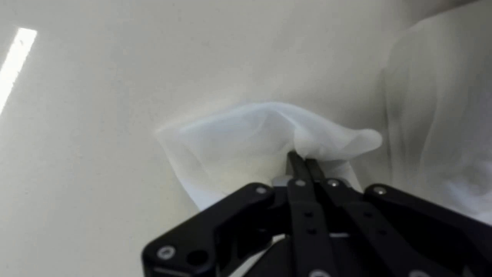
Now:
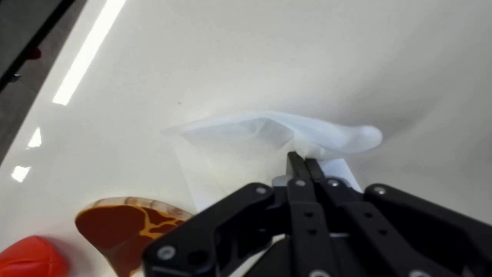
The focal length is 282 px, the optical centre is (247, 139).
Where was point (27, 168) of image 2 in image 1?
out of view
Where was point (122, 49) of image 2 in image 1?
out of view
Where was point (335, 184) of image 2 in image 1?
on the gripper
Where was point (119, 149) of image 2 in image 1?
out of view
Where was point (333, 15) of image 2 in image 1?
[111, 109]
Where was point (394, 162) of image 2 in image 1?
hidden
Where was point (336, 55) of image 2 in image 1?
[126, 145]
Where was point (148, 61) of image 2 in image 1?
out of view
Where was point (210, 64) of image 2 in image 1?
out of view
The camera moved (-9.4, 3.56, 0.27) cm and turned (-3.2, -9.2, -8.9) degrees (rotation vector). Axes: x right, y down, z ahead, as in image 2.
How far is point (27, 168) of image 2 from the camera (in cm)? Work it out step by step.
Match in image 1: out of view, so can't triangulate
Depth ≈ 21.5 cm
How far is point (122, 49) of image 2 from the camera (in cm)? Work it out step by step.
Match in image 1: out of view, so can't triangulate
Depth ≈ 18.0 cm
